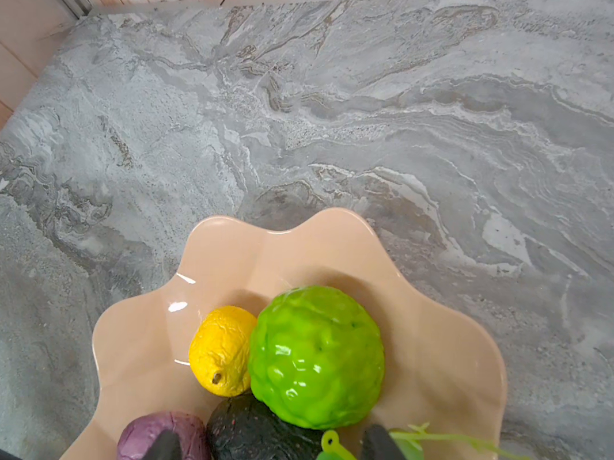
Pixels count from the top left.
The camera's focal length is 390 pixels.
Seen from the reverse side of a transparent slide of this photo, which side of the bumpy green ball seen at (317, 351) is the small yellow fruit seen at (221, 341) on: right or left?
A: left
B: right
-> B
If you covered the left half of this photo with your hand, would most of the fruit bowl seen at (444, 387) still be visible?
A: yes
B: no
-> A
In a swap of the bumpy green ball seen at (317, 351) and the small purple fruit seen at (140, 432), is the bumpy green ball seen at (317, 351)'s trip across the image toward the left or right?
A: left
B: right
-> A
